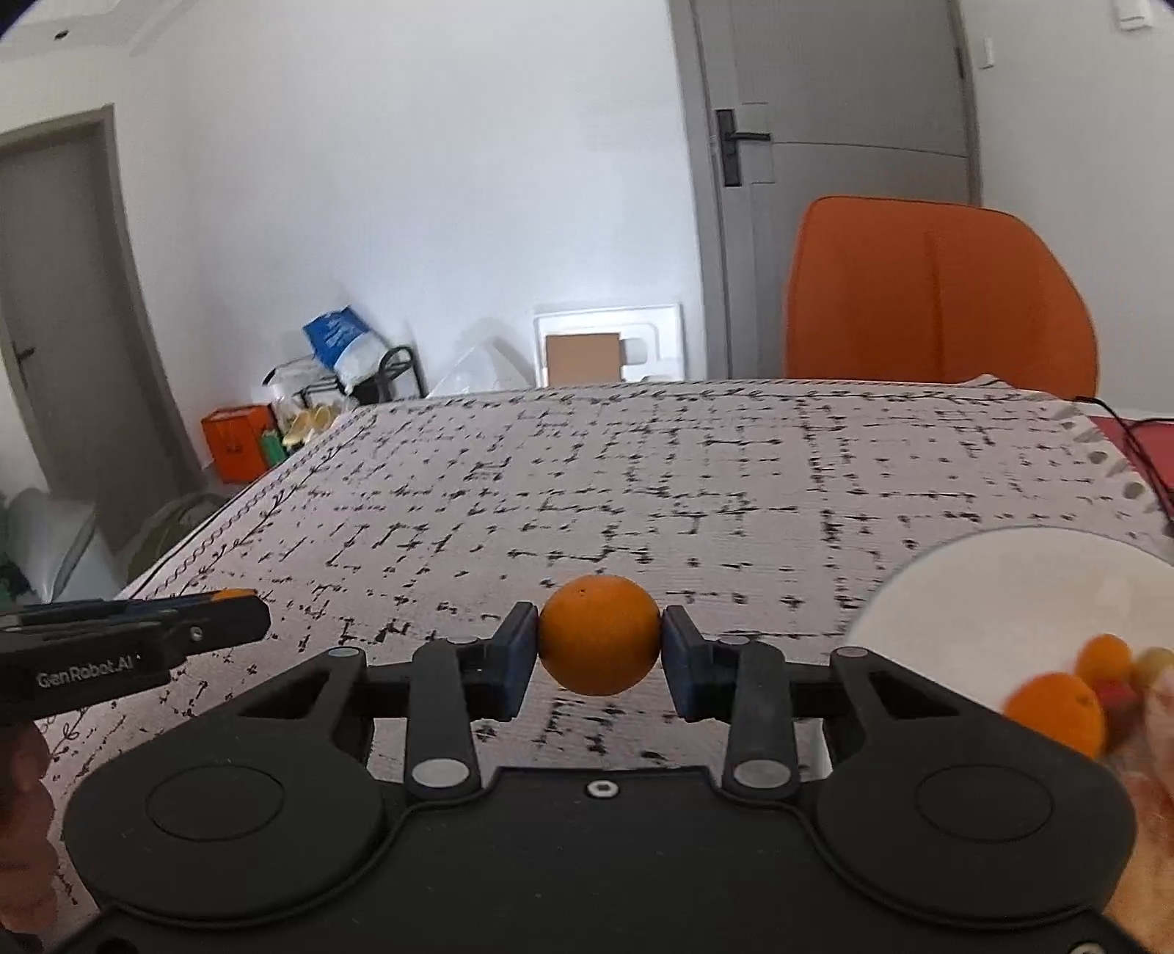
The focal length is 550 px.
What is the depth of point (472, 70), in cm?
128.6
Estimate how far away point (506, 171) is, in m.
1.46
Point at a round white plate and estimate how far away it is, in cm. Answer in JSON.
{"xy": [992, 610], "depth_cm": 16.3}
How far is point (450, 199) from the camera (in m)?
1.53
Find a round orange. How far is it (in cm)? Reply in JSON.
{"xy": [601, 624], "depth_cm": 12.1}
